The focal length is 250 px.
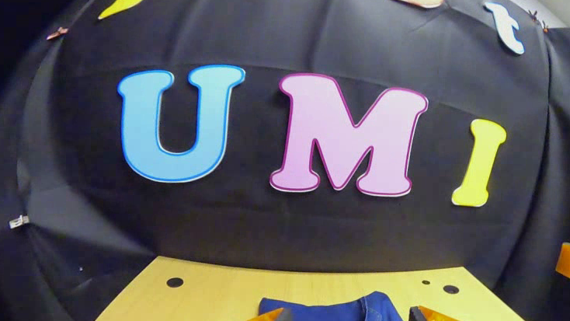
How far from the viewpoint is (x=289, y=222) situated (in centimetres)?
61.9

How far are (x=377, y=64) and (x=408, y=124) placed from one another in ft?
0.605

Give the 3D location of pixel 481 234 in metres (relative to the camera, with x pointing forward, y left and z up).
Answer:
(0.588, -0.635, -0.258)

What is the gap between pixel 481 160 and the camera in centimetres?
54.2

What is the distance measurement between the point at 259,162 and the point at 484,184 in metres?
0.638

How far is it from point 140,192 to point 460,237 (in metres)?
0.979

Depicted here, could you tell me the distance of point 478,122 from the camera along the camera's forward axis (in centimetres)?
52.3

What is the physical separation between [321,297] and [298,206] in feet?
0.964

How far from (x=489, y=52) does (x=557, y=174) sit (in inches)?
21.79

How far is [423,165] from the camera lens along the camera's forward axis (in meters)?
0.556

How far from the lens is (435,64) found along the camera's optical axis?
510mm

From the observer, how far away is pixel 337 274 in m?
0.672

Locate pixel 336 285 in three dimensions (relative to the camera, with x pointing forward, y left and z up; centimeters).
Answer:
(62.0, -13.4, -40.7)

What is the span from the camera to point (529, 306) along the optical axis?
0.421 meters

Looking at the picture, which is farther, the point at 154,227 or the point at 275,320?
the point at 154,227

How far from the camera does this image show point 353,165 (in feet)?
1.848

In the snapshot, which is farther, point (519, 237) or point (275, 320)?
point (519, 237)

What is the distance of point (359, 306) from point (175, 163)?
2.028 ft

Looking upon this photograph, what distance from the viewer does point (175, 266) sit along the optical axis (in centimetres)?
71.2

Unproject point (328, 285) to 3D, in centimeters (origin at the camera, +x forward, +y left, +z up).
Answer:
(62.3, -11.1, -40.6)

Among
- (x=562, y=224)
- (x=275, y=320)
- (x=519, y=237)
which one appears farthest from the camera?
(x=519, y=237)

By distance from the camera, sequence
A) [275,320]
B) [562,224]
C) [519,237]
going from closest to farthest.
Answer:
[275,320] → [562,224] → [519,237]
